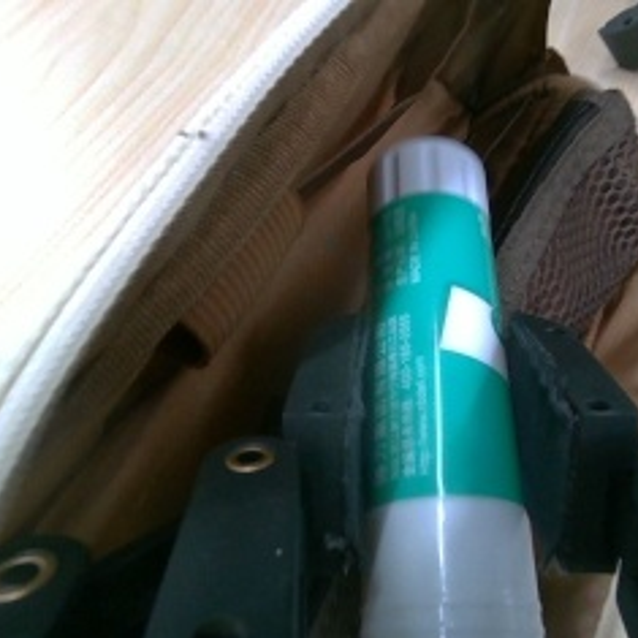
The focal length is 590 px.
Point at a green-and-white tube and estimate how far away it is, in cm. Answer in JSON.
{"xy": [449, 598], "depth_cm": 7.6}
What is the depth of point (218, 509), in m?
0.063
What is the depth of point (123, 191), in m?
0.208
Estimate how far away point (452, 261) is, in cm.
10.4
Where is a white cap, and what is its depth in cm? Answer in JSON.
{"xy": [430, 164], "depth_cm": 12.4}
